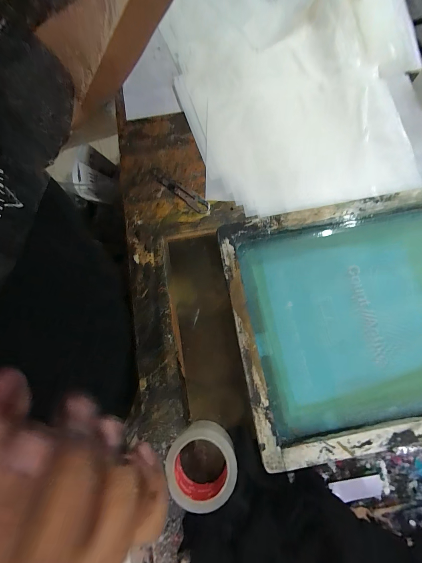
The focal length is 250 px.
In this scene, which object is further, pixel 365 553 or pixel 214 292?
pixel 214 292

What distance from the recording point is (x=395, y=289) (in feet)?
1.535

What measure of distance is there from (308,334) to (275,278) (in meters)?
0.118

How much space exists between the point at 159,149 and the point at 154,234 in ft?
0.695

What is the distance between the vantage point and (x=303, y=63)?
56.5 cm

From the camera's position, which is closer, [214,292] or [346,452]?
[346,452]

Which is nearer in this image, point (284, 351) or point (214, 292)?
point (284, 351)

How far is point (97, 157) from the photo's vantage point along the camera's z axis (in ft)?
2.700

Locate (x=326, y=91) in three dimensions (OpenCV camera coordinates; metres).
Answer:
(0.253, -0.415, 0.550)

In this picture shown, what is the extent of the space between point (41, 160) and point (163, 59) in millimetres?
428

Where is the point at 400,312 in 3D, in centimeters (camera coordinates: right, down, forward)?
(34.6, 5.6, 46.1)

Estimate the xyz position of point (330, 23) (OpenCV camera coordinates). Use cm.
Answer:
(26.4, -56.9, 55.8)

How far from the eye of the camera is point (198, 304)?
0.725 meters

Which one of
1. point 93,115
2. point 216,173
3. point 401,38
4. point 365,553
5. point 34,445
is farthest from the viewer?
point 93,115

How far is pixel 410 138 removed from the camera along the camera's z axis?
572 mm

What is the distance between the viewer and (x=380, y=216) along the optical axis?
485 mm

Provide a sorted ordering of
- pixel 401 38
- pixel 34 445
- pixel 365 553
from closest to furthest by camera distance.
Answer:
pixel 34 445, pixel 365 553, pixel 401 38

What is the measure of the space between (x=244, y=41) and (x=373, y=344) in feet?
2.330

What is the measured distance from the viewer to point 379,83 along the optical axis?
56.0cm

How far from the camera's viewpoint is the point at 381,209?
0.484m

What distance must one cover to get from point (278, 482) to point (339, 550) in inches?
3.69

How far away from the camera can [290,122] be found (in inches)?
22.32

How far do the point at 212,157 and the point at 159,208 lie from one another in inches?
7.17
